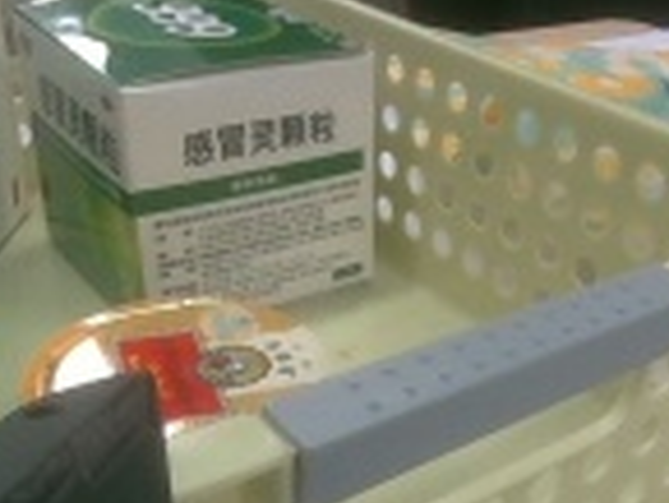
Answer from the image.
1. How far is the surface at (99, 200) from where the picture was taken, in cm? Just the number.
30.2
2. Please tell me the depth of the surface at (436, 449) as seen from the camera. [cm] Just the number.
13.6
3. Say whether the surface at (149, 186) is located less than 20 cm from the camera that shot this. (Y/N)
N
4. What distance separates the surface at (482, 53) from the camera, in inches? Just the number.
11.5
